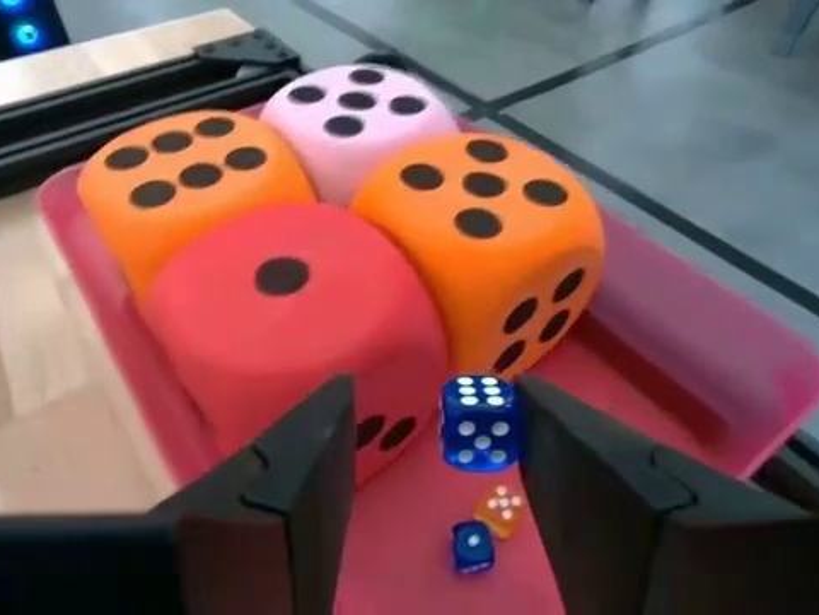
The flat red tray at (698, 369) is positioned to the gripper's right.
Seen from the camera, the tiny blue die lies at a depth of 4 inches.
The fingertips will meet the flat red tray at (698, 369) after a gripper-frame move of 4 inches to the right, 2 inches down and 4 inches forward.
